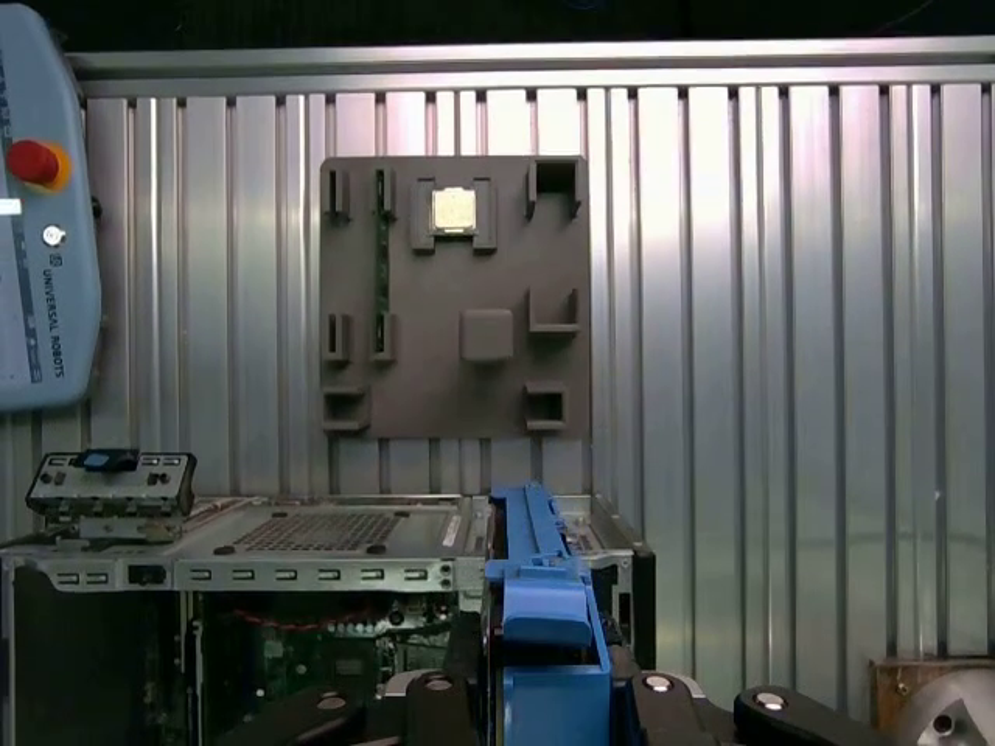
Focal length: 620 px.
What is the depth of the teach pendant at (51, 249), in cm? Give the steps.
Real size ≈ 27.1 cm
Edge pixels: (51, 36), (51, 407)
Size in the image = 407 − 36 = 371 px
Depth = focal length × real size / size in the image = 620 × 27.1 / 371 = 45.3 cm
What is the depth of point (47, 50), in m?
0.441
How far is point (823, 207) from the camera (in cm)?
47.9
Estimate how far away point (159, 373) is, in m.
0.481
